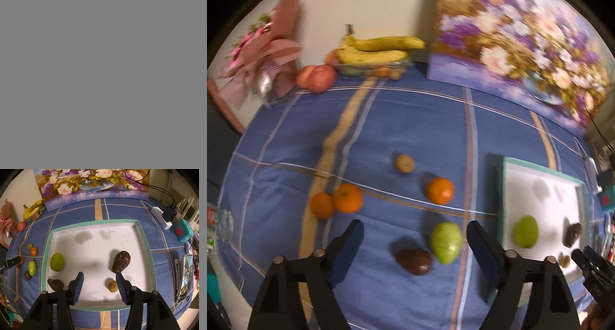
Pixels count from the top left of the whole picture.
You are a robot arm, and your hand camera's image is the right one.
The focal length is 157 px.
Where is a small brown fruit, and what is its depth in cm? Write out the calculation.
Position in the image: (404, 163)
Opposite edges: (394, 163), (414, 163)
Size in the image = 414 - 394 = 20 px
Physical size ≈ 2.7 cm
Distance = focal length · physical size / size in the image = 157 · 2.7 / 20 = 21.2 cm
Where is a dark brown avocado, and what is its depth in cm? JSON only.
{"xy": [413, 261], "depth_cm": 15.9}
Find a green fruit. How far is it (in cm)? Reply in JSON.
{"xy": [446, 242], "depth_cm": 16.3}
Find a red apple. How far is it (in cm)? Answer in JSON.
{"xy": [316, 77], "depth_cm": 25.5}
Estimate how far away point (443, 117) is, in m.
0.269
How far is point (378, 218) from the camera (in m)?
0.200
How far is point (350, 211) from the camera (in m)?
0.184
